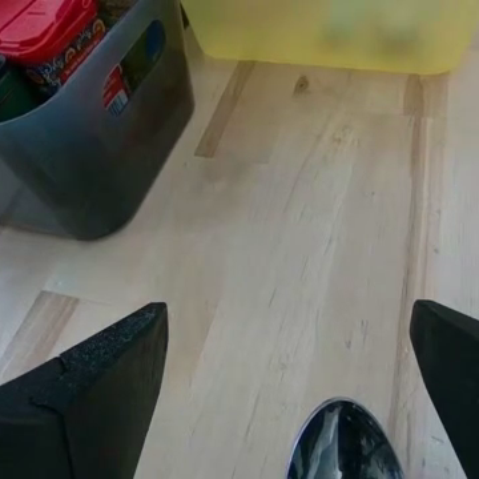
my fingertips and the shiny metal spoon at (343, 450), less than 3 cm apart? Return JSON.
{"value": false}

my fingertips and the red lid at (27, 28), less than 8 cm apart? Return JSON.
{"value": false}

